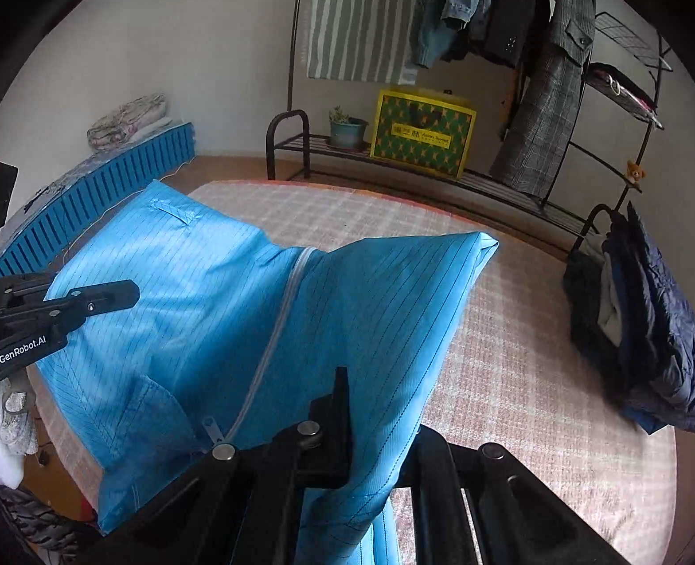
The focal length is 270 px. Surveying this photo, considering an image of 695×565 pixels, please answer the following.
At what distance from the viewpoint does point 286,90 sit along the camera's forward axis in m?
1.282

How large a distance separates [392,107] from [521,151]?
1.481ft

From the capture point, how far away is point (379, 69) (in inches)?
29.53

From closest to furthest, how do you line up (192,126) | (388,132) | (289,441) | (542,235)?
1. (289,441)
2. (388,132)
3. (542,235)
4. (192,126)

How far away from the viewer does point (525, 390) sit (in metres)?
0.232

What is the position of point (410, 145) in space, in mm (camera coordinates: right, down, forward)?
(217, -481, 852)

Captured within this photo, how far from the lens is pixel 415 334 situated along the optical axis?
0.089 metres

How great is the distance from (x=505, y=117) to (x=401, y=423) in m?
0.970

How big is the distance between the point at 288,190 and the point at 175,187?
126.2 cm

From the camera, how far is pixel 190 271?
0.529ft

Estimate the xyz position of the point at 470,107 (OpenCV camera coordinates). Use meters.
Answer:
(0.423, -0.623, 0.741)

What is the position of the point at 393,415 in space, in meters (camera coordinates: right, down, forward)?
(0.013, 0.038, 0.070)

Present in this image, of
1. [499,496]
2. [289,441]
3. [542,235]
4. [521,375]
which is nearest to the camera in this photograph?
[499,496]

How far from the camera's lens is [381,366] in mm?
86

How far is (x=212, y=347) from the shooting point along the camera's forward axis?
0.159 metres

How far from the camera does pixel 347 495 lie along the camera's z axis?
5.7cm

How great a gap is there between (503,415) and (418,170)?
876 mm

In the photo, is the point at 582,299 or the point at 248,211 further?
the point at 248,211

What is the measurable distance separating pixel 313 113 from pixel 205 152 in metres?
1.031

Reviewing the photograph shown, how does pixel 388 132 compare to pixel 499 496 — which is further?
pixel 388 132

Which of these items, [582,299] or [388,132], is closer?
[582,299]

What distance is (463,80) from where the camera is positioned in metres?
0.790

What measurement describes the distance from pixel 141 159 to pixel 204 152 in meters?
0.544
